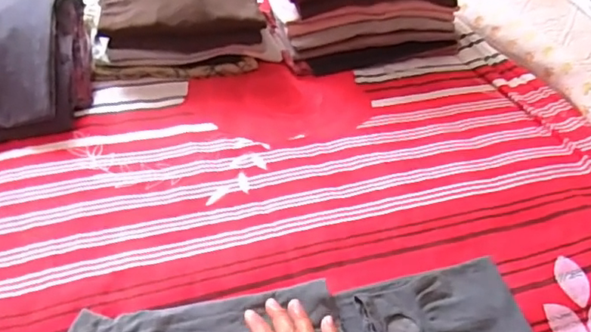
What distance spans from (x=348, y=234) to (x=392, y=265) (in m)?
0.061

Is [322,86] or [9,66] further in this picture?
[322,86]

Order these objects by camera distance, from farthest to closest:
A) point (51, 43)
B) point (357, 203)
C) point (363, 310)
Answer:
point (51, 43) > point (357, 203) > point (363, 310)

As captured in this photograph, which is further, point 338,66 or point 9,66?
point 338,66

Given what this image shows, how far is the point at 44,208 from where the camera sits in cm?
62.5

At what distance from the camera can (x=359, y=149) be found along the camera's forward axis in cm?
74.4

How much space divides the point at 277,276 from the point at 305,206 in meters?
0.106

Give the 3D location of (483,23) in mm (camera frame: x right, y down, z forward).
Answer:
(336, -253, 987)

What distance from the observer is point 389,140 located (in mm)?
758

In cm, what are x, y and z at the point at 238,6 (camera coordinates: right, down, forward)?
(-8.4, -23.5, 83.0)

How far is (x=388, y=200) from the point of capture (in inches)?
26.15

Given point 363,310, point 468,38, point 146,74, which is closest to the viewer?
point 363,310

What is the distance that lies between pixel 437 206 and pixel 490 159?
0.131m

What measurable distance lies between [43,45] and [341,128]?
0.408 metres

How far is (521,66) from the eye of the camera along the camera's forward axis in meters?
0.917

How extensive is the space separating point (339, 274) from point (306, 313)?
6.4cm

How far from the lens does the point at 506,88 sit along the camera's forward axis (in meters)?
0.867

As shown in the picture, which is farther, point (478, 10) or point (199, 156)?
point (478, 10)

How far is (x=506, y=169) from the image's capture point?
718mm

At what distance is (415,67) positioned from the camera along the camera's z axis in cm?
90.2

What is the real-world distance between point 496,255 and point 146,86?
539mm

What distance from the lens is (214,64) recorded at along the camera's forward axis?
0.854m

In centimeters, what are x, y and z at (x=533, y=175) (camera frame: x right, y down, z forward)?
(31.4, 1.2, 71.5)
